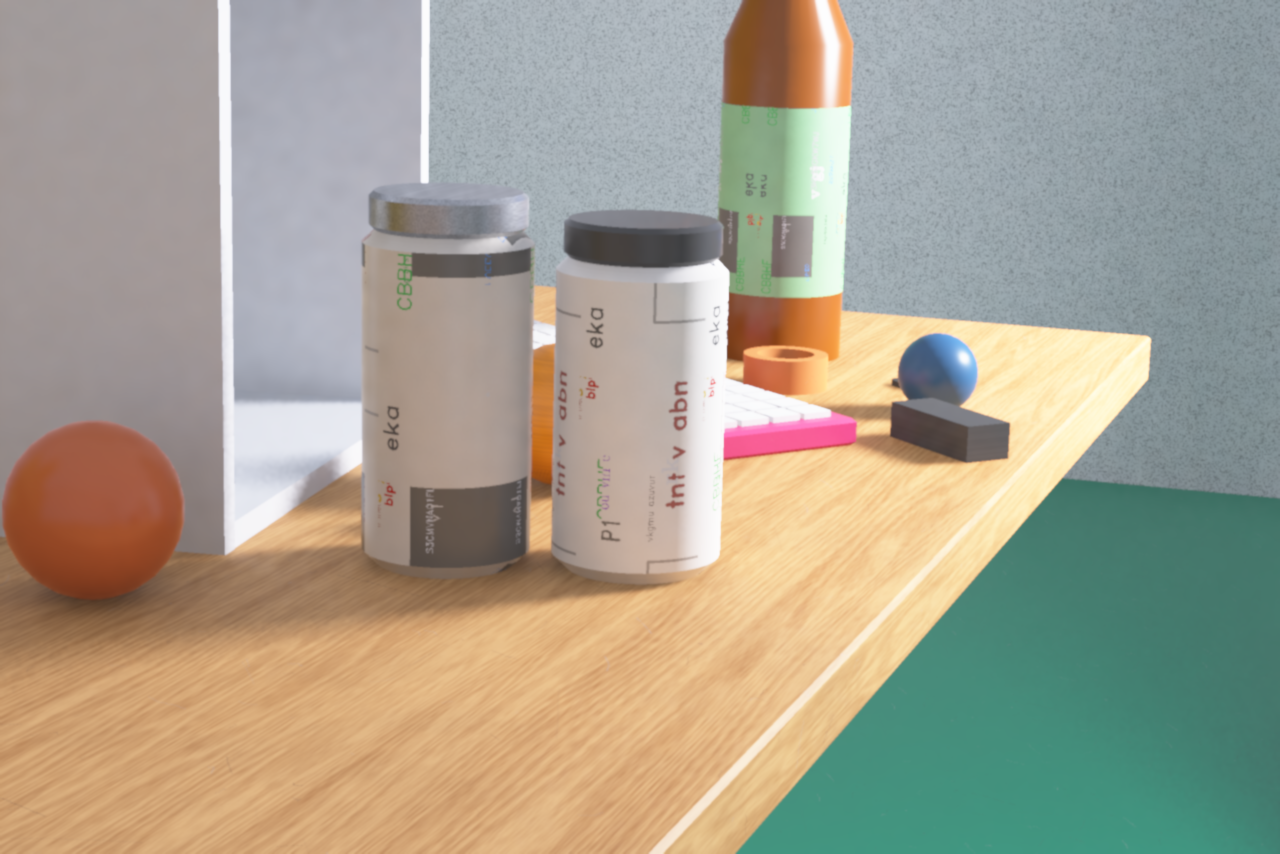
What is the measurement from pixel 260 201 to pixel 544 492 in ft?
0.804

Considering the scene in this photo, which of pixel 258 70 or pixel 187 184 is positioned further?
pixel 258 70

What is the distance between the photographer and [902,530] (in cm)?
101.9

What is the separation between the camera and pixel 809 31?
1.356 m

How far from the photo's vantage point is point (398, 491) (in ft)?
3.008

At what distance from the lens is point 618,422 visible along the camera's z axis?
90.7 centimetres

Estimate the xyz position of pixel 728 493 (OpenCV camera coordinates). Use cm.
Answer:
(4.0, 3.0, 107.6)

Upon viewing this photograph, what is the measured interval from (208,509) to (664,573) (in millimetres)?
186

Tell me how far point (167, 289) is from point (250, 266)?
0.276 m

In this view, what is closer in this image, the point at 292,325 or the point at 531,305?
the point at 531,305

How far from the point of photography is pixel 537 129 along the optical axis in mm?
4487

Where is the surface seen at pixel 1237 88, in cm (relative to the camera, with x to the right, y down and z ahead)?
(103.2, -58.5, 408.9)

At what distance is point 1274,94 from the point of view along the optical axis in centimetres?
407.3

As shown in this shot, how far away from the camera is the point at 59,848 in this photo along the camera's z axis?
2.140 feet

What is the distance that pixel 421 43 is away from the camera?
3.826ft

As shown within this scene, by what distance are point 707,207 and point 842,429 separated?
10.718ft

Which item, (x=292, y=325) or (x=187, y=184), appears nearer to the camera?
(x=187, y=184)

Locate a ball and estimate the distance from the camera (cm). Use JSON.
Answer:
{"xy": [938, 369], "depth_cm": 124.2}
